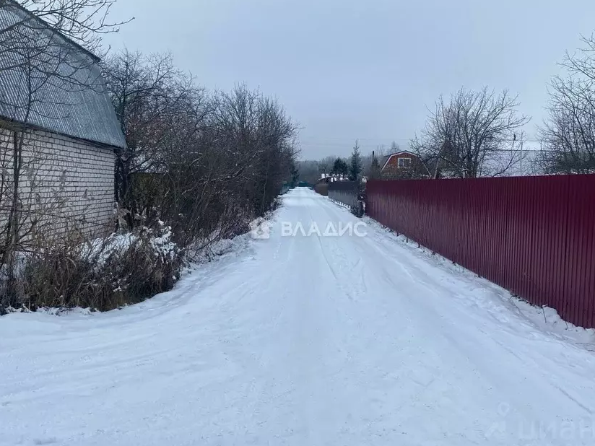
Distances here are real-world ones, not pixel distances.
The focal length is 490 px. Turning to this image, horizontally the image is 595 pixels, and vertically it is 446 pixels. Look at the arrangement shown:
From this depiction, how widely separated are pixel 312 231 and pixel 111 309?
12.8 meters

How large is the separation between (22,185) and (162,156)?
15.0 feet

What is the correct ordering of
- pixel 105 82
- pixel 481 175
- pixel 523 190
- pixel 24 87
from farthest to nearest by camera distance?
pixel 481 175
pixel 105 82
pixel 24 87
pixel 523 190

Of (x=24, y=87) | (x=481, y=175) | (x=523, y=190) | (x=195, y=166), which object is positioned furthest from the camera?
(x=481, y=175)

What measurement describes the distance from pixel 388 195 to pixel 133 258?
49.0 ft

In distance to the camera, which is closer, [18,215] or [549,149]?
[18,215]

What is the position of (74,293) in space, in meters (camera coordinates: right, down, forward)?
(-2.96, 0.94, 6.51)

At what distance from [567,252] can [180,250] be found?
6954mm

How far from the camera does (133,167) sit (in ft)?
55.4

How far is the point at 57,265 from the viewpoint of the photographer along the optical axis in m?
6.43

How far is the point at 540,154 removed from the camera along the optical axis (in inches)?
759

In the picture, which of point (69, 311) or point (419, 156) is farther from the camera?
point (419, 156)

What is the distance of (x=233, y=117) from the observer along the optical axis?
29.9m

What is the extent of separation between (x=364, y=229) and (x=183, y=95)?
1021cm

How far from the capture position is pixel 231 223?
14867 millimetres

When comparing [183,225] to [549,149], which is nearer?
[183,225]

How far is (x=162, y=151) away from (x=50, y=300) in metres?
8.13

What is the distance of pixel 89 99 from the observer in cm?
1368

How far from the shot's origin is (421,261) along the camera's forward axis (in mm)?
11852

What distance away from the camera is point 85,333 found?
18.4ft

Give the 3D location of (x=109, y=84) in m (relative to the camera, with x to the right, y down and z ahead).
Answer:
(-8.20, -6.03, 21.40)

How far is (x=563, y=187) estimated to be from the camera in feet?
22.0

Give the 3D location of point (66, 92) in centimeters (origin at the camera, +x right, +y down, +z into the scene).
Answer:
(-566, -321, 1203)
